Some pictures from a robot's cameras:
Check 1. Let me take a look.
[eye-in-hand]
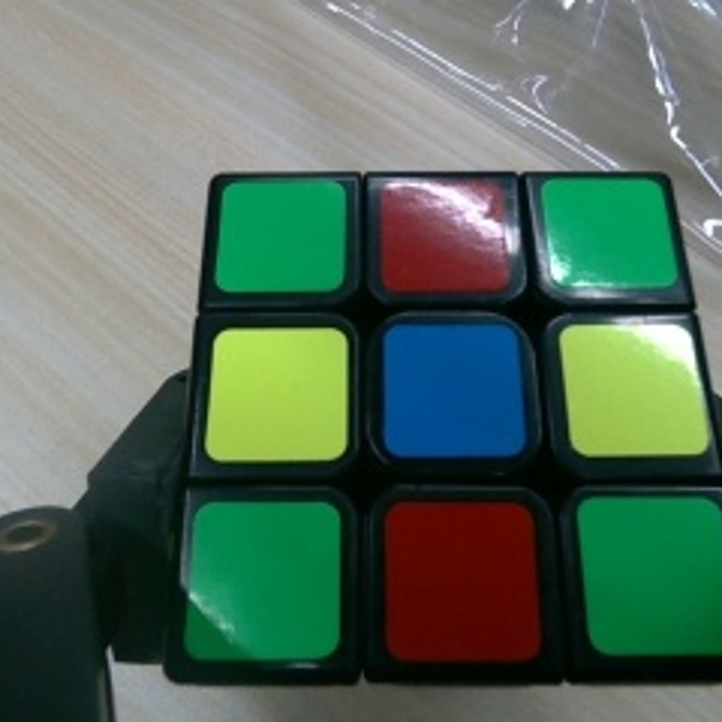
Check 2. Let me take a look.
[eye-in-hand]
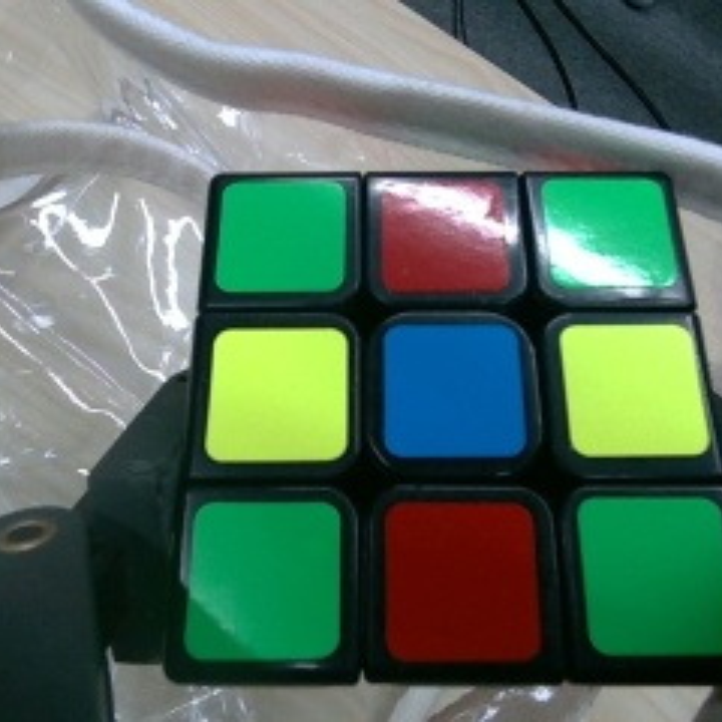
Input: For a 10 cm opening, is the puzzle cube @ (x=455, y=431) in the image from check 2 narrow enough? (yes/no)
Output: Yes
